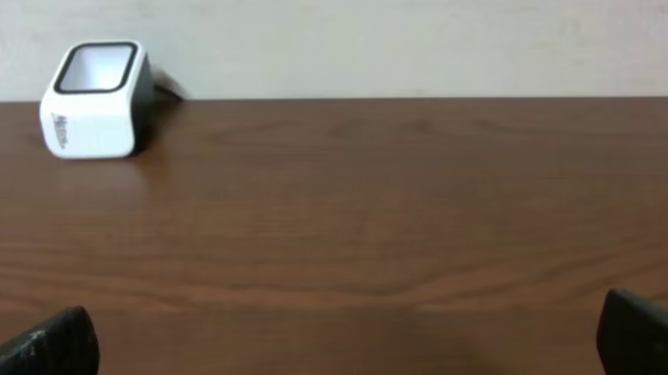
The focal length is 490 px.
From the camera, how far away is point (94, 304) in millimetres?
326

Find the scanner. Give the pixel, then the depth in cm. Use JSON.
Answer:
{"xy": [93, 99], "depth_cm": 45.7}

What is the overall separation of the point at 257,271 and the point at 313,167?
0.471 feet

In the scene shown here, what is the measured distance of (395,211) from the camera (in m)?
0.404

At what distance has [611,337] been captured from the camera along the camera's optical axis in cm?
9.0

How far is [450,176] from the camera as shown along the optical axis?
447 mm

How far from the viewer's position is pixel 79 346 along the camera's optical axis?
0.284ft

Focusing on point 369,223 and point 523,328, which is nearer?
point 523,328

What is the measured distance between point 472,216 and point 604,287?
0.106 m

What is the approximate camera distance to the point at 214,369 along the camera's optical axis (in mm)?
283

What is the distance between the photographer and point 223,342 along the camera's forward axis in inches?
11.77

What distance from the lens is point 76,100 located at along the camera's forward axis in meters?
0.456

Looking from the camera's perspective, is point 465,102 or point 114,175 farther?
point 465,102

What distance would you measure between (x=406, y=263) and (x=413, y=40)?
0.295m

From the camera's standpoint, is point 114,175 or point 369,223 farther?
point 114,175

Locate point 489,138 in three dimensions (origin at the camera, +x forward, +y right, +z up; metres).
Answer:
(0.504, 0.160, 0.050)

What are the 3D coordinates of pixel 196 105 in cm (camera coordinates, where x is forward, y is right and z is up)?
(58.7, -16.4, 9.8)

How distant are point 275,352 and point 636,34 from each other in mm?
513
